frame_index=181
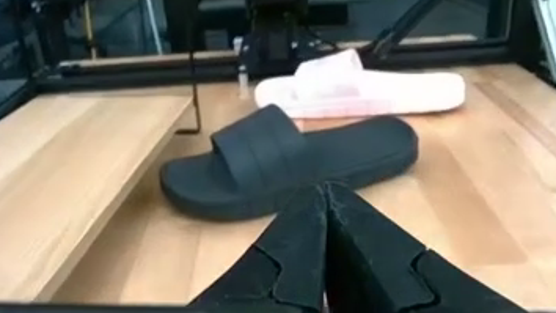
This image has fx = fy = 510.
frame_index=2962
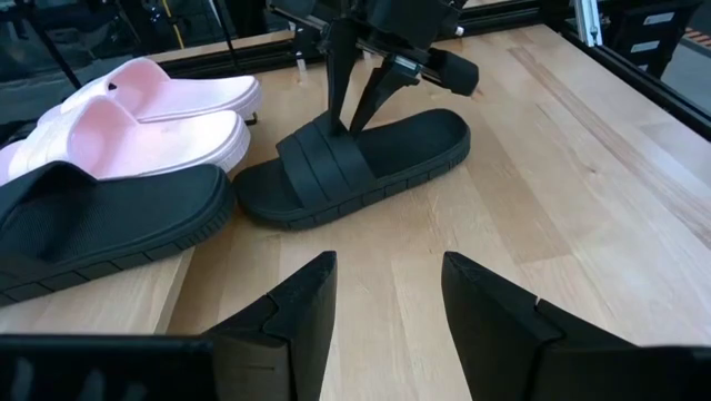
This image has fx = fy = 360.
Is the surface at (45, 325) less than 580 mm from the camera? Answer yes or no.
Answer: Yes
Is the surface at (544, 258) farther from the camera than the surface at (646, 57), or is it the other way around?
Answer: I think the surface at (646, 57).
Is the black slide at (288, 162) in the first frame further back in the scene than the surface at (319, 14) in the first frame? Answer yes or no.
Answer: No
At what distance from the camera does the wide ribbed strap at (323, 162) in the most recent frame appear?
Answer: The camera is 314 mm from the wide ribbed strap at (323, 162) in the most recent frame.
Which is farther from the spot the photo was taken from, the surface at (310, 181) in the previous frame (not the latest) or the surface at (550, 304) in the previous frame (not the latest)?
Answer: The more distant is the surface at (310, 181) in the previous frame (not the latest).
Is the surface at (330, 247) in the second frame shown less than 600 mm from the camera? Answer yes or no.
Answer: Yes
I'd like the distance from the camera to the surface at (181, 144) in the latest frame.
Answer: 331 mm from the camera.
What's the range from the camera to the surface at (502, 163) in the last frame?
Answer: Looks like 365 mm.
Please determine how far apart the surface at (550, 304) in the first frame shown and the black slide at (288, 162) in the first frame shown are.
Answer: Roughly 207 mm.
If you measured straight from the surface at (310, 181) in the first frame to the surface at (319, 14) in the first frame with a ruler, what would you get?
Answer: I get 643 mm.
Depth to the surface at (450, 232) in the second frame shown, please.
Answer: About 312 mm from the camera.
